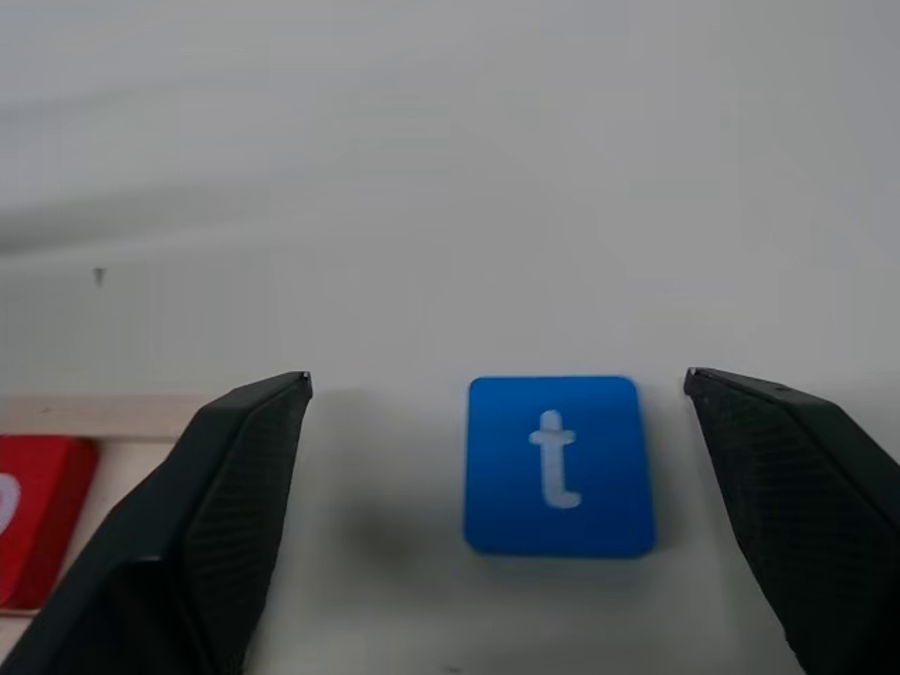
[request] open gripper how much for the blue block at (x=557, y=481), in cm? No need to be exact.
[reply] 3cm
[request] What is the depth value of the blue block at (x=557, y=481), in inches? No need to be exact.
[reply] 4in
